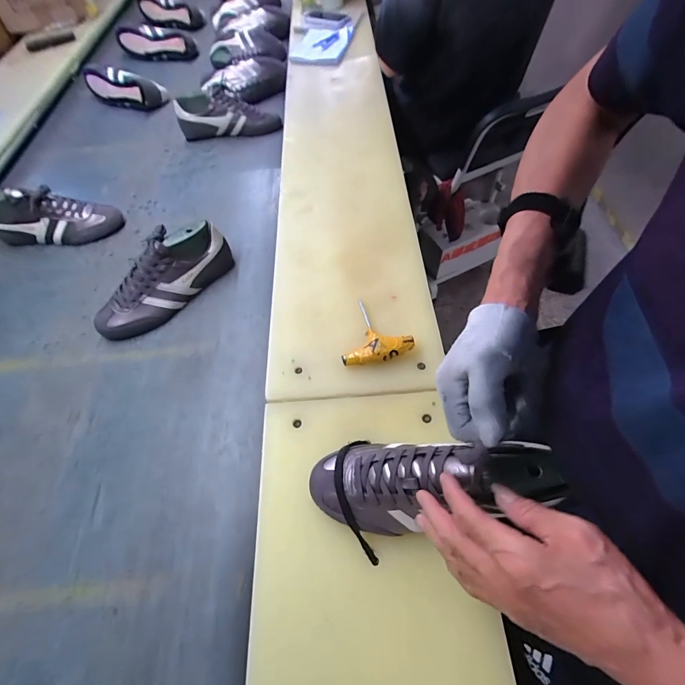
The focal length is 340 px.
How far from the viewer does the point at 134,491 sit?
494 mm

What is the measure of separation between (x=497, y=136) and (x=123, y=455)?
105.1 centimetres

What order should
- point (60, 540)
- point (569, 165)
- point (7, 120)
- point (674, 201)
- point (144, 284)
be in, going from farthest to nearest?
point (7, 120), point (144, 284), point (60, 540), point (569, 165), point (674, 201)

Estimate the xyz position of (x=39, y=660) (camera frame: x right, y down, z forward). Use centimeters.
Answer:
(-36.1, 37.9, 40.8)

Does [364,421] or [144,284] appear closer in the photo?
[364,421]

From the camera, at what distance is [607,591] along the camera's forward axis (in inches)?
8.22

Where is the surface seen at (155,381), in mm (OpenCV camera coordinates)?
(-315, 66, 575)

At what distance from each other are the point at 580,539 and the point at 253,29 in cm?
161.0

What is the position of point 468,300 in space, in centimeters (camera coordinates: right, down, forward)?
(52.1, -17.2, 141.5)

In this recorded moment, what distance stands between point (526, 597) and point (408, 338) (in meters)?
0.319

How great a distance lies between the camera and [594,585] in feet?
0.695

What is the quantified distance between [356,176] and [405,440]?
2.021ft

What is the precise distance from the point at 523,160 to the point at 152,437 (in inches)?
24.01

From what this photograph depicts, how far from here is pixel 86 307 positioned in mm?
667

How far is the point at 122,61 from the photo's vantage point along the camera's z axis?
119.0 centimetres

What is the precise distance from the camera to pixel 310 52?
101.0 cm

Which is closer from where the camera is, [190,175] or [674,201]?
[674,201]

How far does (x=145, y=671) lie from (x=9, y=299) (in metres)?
0.692

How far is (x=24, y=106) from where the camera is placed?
3.072 feet

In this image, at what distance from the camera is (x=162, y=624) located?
1.368 ft

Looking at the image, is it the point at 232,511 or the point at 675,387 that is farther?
the point at 232,511

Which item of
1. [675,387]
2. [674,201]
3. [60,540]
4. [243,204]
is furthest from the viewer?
[243,204]

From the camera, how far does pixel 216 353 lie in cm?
59.6
